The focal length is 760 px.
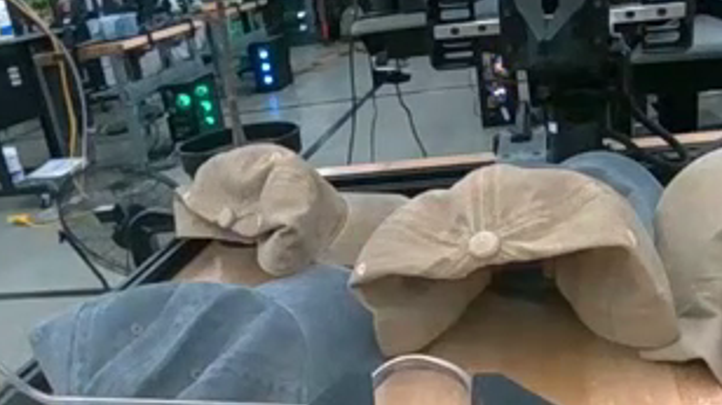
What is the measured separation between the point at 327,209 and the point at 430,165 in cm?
26.2

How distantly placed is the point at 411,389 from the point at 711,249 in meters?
0.197

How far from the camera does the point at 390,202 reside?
65.4 cm

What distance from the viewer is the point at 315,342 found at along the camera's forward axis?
45.6cm

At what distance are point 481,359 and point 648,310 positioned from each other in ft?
0.333

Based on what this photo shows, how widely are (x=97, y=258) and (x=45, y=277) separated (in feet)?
1.985

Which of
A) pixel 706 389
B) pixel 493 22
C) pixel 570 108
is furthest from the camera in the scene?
pixel 570 108

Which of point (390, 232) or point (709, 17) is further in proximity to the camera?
point (709, 17)

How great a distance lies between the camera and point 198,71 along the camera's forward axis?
538.0 centimetres

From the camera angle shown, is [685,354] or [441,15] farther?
[441,15]

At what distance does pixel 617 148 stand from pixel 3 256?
3.640 meters

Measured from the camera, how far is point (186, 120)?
16.994 ft

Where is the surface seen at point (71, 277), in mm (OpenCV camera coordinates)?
(-1279, 332, 3304)

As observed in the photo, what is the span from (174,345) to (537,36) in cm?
29.7

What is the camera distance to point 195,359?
432mm

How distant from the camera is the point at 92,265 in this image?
9.658 feet

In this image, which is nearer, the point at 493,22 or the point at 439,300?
the point at 439,300

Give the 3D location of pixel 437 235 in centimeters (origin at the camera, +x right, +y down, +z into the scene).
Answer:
(4.4, 1.9, 43.9)

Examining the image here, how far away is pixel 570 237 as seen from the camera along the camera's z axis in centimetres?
41.8

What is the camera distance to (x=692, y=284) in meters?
0.446

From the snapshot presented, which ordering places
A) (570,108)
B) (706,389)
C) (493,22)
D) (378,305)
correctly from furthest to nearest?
(570,108) > (493,22) > (378,305) > (706,389)

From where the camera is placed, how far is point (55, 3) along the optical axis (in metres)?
4.973

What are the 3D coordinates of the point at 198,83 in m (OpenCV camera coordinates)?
(-1.097, -0.796, 5.161)
